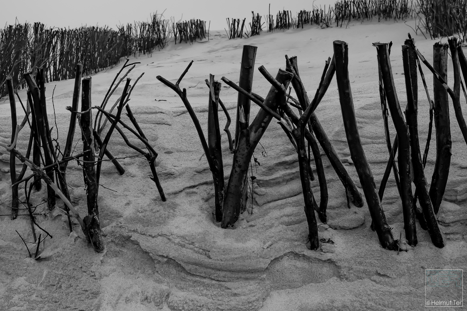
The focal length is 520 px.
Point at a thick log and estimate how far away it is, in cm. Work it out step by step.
Pixel: (359, 148)
Edges: (334, 42), (385, 247)
Span in pixels = √((385 − 334)² + (247 − 42)²) = 211 px
Actual span ≈ 85.0 cm
Depth = focal length × actual span ÷ span in pixels = 520 × 85.0 ÷ 211 = 209.5 cm
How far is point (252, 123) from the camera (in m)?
2.162
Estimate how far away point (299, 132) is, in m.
2.006
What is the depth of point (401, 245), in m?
2.101
